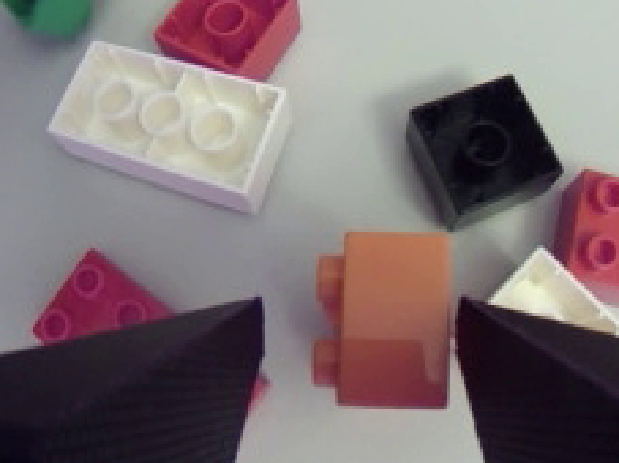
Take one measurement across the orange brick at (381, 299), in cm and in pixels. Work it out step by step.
Real span ≈ 3.8 cm
Opposite edges: (381, 232), (381, 404)
Apparent span = 404 − 232 = 172 px
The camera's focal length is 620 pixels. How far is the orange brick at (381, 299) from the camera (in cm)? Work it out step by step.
Depth = focal length × real span / apparent span = 620 × 3.8 / 172 = 13.7 cm
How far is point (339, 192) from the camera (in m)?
0.178
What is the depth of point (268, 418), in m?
0.153
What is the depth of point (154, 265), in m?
0.169
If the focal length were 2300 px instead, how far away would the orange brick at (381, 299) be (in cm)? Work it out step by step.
Depth = focal length × real span / apparent span = 2300 × 3.8 / 172 = 50.8 cm
